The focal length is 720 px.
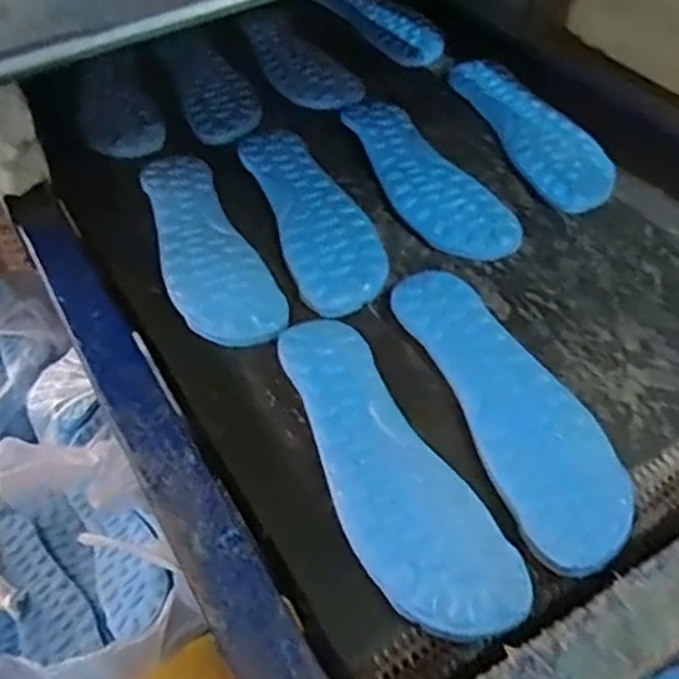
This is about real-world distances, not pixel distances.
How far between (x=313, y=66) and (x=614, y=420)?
0.492m

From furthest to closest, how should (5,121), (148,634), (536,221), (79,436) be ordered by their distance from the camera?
(79,436), (148,634), (536,221), (5,121)

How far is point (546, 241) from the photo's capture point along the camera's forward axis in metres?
0.605

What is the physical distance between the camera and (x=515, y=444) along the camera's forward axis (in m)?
0.467

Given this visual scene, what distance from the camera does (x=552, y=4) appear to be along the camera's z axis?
0.777m

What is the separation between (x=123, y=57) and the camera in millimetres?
700

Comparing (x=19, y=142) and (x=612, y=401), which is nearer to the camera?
(x=612, y=401)

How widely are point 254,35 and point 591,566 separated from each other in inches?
24.51

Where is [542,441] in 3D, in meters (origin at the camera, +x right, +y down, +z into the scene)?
(0.129, 0.065, 0.468)

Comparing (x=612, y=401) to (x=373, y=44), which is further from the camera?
(x=373, y=44)

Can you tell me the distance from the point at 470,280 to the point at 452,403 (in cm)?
12.6

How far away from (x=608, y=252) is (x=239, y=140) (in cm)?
35.6

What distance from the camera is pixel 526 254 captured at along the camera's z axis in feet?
1.943

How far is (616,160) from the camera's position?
2.180ft

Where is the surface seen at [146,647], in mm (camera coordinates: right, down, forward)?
(-191, 304, 706)

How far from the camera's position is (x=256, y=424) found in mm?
497

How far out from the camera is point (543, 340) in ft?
1.750

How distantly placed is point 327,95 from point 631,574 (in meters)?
0.536

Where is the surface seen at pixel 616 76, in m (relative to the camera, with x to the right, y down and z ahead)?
(0.288, -0.275, 0.768)

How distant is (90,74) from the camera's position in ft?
2.237

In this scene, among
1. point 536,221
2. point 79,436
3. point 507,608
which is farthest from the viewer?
point 79,436

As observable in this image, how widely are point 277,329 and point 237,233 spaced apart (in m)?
0.115

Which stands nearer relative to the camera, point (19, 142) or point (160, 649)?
point (19, 142)
